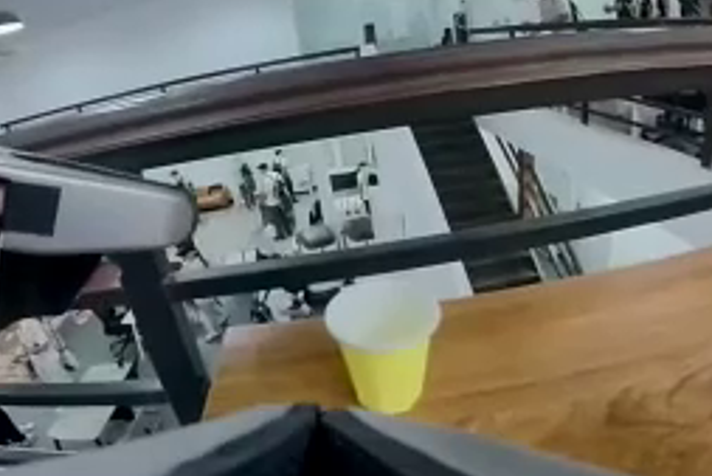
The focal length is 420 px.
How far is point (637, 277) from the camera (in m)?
0.37
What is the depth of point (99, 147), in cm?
44.5
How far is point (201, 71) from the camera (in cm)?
556.1
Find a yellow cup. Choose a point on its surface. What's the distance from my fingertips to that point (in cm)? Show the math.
Where the fingertips would meet: at (288, 397), depth ≈ 10.7 cm
Yellow cup: at (384, 345), depth ≈ 25.5 cm
Forward = object depth - fingertip depth = 25.5 - 10.7 = 14.8 cm
Right of the fingertips ≈ 5.0 cm
Down from the fingertips ≈ 3.9 cm
Straight-line distance = √(forward² + right² + down²) = √(14.8² + 5.0² + 3.9²) = 16.1 cm
